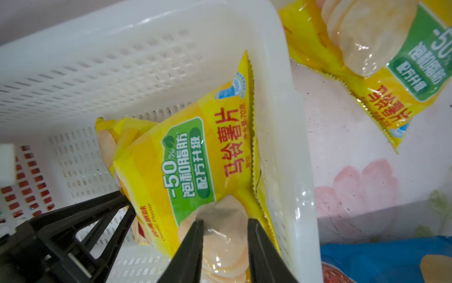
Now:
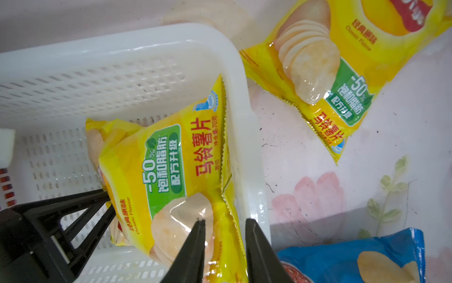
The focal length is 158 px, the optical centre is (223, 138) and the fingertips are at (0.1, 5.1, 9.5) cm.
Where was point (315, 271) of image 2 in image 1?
[364, 274]
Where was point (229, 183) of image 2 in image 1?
[260, 181]
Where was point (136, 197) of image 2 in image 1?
[158, 203]
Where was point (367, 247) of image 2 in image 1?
[432, 249]
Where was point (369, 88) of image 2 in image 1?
out of view
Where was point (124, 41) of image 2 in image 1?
[127, 13]
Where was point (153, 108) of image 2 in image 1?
[168, 98]
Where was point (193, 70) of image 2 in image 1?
[213, 47]
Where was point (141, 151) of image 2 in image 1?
[158, 152]
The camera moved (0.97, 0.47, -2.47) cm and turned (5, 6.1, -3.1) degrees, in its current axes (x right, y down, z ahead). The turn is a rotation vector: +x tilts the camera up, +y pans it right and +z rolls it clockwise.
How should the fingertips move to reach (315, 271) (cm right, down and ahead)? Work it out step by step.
Match in image 1: (364, 274)
Lens distortion: small
Without the rotation = (364, 274) rotated by (-5, -6.1, 3.1) degrees = (338, 294)
Disparity in x = 338 - 315 = 23 px
Pixels from centre = 338 - 223 = 115 px
Depth = (focal length * move right - pixels from centre * move ahead) / disparity = (158 * 0.97 - 115 * (-2.47)) / 23 = (153.26 - (-284.05)) / 23 = 437.31 / 23 = 19.0 cm
Right of the camera ≈ 11.1 cm
Down from the camera ≈ 14.9 cm
From the fingertips = (right, down, depth) - fingertips = (11.1, 14.9, 19.0) - (0.1, 5.1, 9.5) = (11.0, 9.8, 9.5) cm
Between the fingers? no
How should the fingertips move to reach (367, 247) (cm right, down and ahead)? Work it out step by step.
Match in image 1: (432, 249)
Lens distortion: small
Without the rotation = (432, 249) rotated by (-5, -6.1, 3.1) degrees = (397, 266)
Disparity in x = 397 - 367 = 30 px
Pixels from centre = 397 - 223 = 174 px
Depth = (focal length * move right - pixels from centre * move ahead) / disparity = (158 * 0.97 - 174 * (-2.47)) / 30 = (153.26 - (-429.78)) / 30 = 583.04 / 30 = 19.4 cm
Right of the camera ≈ 17.6 cm
Down from the camera ≈ 12.5 cm
From the fingertips = (right, down, depth) - fingertips = (17.6, 12.5, 19.4) - (0.1, 5.1, 9.5) = (17.5, 7.4, 9.9) cm
Between the fingers? no
